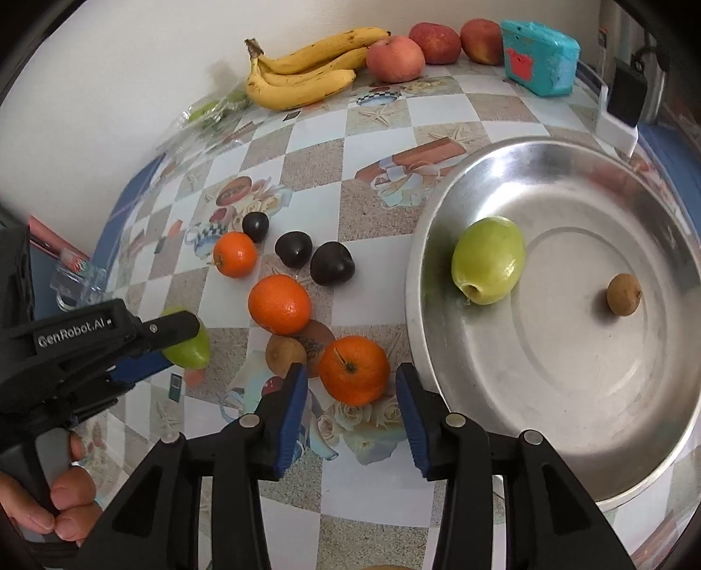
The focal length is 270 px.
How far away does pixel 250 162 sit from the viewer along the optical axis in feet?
0.90

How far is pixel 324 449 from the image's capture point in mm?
145

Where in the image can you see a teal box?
[539,62]

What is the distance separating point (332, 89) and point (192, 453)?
374 millimetres

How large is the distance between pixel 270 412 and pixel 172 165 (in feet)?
1.75

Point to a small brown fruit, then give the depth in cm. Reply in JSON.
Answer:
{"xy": [285, 353], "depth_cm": 15.1}

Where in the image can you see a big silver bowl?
(577, 387)

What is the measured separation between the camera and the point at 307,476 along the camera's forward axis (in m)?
0.14

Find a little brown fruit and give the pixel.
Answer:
(623,294)

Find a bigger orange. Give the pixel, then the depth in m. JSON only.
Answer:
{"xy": [279, 304], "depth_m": 0.151}

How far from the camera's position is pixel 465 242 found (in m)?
0.13

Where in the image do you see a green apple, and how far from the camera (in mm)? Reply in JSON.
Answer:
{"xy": [489, 265], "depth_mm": 117}

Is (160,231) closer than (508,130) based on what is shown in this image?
No

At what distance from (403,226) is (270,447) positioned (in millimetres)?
157

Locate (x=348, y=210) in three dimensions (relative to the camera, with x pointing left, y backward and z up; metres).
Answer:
(0.001, -0.198, 0.070)

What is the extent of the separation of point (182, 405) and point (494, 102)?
0.42 meters

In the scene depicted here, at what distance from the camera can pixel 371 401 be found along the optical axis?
0.13 metres

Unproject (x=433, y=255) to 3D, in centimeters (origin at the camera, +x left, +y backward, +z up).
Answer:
(-4.5, -13.7, 2.5)

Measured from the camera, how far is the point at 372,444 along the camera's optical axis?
5.41 inches

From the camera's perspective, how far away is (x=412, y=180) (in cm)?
18.8

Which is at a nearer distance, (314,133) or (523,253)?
(523,253)

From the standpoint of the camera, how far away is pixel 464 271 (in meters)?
0.13

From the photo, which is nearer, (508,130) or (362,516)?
(362,516)
